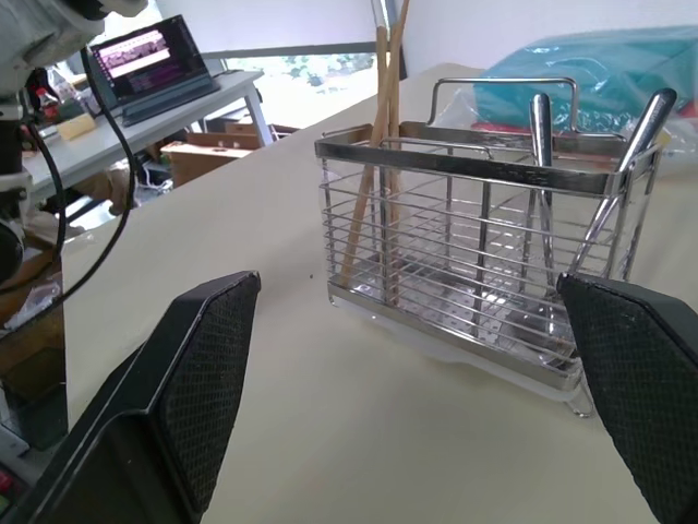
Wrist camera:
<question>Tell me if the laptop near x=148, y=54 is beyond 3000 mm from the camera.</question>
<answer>Nope</answer>
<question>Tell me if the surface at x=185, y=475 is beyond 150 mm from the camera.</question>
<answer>Nope</answer>
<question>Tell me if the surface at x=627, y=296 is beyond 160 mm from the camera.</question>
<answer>Nope</answer>
